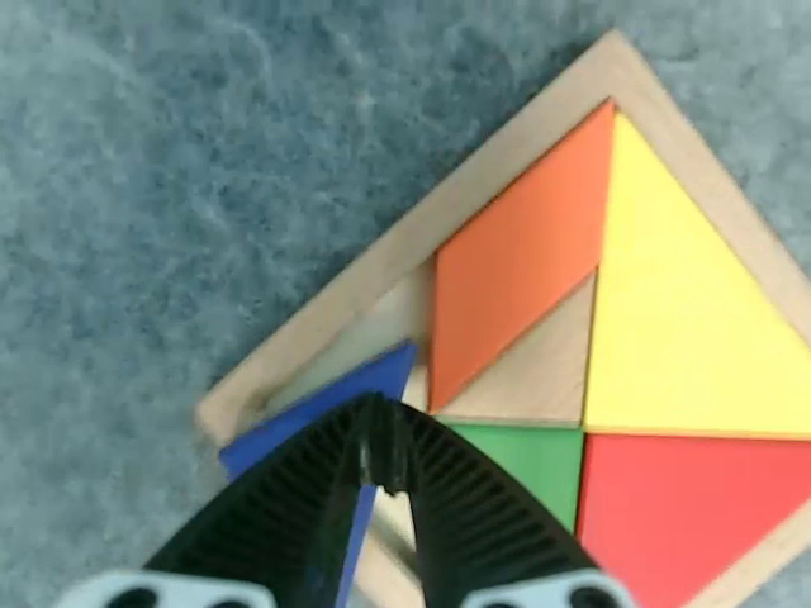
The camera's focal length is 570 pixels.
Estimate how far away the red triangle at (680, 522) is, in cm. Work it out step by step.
True size ~ 4.8 cm
Edges: (579, 520), (777, 525)
Size in the image = sqrt((777 - 579)**2 + (525 - 520)**2) = 198 px
Depth = focal length * true size / size in the image = 570 * 4.8 / 198 = 13.8 cm
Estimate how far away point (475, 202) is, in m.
0.12
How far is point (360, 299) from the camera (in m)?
0.13
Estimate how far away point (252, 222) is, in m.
0.13
